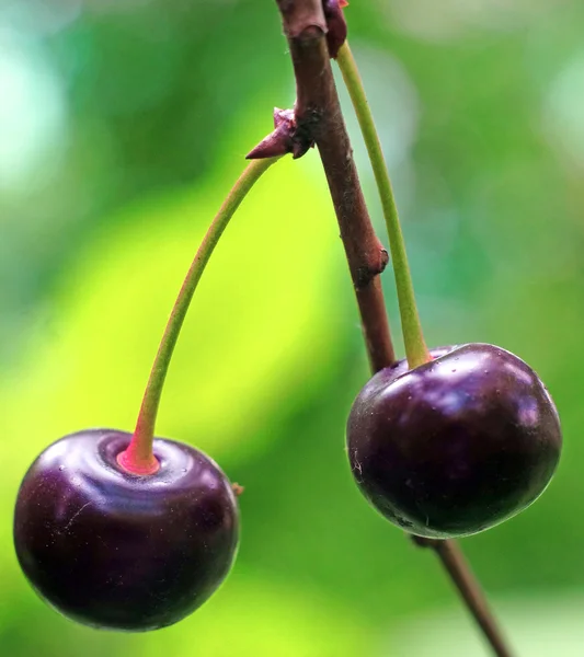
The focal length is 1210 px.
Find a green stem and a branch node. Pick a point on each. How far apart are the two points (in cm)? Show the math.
Green stem: pixel (389, 211), depth ~ 10.5 cm
Branch node: pixel (284, 138), depth ~ 10.4 cm
Difference in the image plane ~ 1.1 cm
Depth difference = 10.5 - 10.4 = 0.1 cm
Total distance = sqrt(difference in the image plane**2 + depth difference**2) = sqrt(1.1**2 + 0.1**2) = 1.1 cm
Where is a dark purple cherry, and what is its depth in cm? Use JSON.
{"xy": [124, 532], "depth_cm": 10.8}
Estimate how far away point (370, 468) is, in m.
0.10
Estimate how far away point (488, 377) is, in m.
0.10
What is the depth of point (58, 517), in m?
0.11
